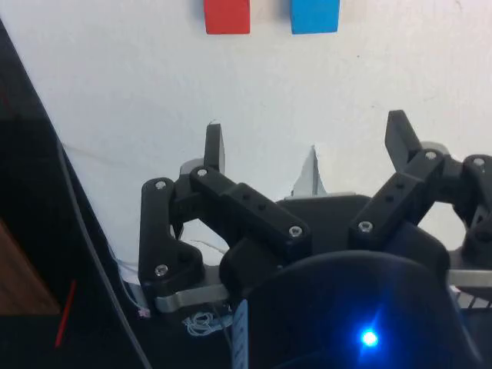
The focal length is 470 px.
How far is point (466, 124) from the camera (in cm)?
67.0
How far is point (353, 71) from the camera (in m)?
0.606
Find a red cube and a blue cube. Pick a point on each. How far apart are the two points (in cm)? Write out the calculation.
Red cube: pixel (226, 15), depth ≈ 50.0 cm
Blue cube: pixel (311, 15), depth ≈ 49.9 cm
Gap in the image plane ≈ 9.1 cm
Depth gap = 50.0 - 49.9 = 0.1 cm
Distance = √(gap in the image plane² + depth gap²) = √(9.1² + 0.1²) = 9.1 cm
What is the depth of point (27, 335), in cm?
190.5
